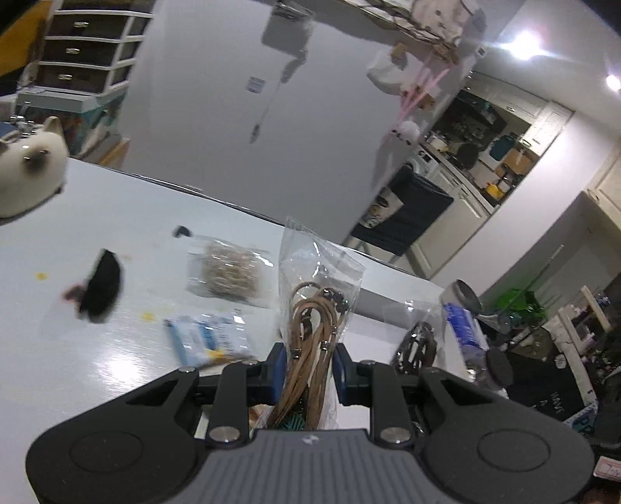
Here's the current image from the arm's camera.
(1) Of the blue-white packet near <208, 335> and the white table near <97, 341>, which sits deeper in the scene? Format: JSON
Solution: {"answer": "blue-white packet"}
(2) How far off is point <312, 131> from whoever took this picture (centimeters)? Format: JSON
Solution: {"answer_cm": 97.9}
(3) Of point <420, 195> and point <119, 220>, which lies nearer to the camera? Format: JSON
Solution: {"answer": "point <119, 220>"}
(4) Judging by depth only, is point <269, 195> nearer to the viewer than point <155, 368>? Format: JSON
Solution: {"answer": false}
(5) closest to cam between point <538, 344> and point <348, 62>? Format: JSON
Solution: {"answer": "point <348, 62>"}
